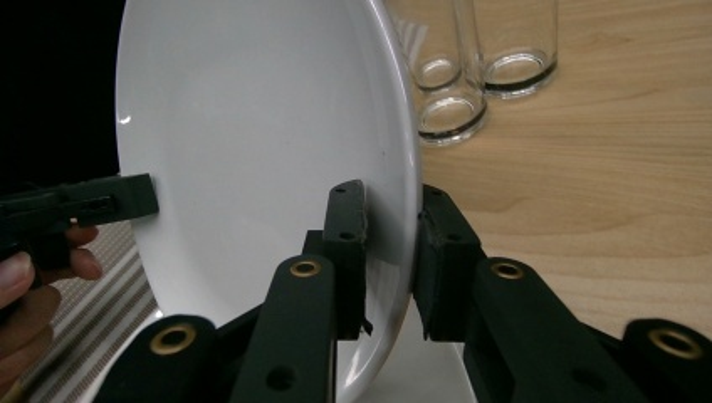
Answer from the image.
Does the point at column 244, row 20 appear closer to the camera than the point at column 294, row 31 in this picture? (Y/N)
N

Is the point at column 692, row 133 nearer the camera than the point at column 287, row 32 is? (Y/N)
N

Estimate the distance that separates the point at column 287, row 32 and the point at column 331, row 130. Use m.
My estimate is 0.041 m.

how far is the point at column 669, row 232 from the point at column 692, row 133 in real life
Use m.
That's roughly 0.067 m.

